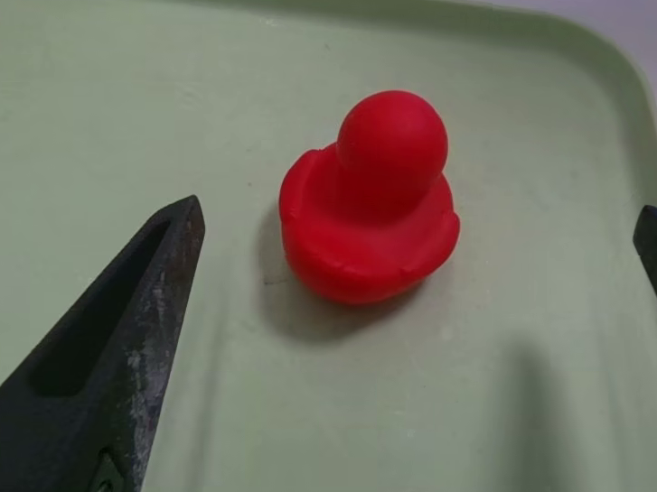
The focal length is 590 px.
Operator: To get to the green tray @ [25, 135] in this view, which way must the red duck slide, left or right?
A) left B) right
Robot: A
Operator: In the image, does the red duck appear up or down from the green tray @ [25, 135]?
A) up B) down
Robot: B
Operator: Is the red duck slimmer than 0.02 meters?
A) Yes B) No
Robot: B
